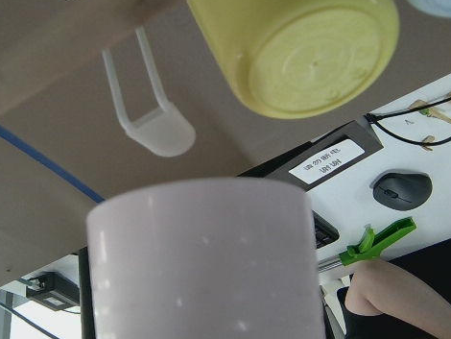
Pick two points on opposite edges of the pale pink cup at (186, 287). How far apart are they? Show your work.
Actual size ≈ 5.6 cm
Endpoints: (93, 295), (317, 278)
Size in pixels = √((317 − 93)² + (295 − 278)²) = 225 px
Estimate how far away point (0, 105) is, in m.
0.12
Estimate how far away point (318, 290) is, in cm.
11.2
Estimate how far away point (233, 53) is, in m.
0.15
